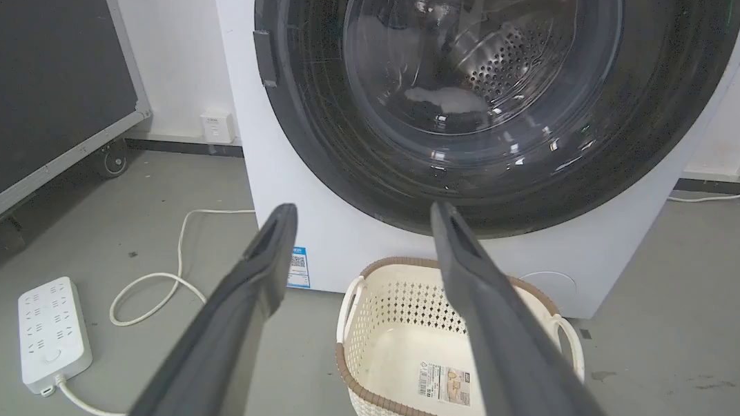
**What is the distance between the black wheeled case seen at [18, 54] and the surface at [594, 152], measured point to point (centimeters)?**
~112.1 cm.

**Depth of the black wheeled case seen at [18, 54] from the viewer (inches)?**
~26.9 in.

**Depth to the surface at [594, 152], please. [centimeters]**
~39.9 cm.

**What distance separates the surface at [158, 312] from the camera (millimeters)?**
~671 mm.

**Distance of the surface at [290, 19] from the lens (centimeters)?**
~36.7 cm.

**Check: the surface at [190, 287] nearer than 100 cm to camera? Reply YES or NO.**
YES.

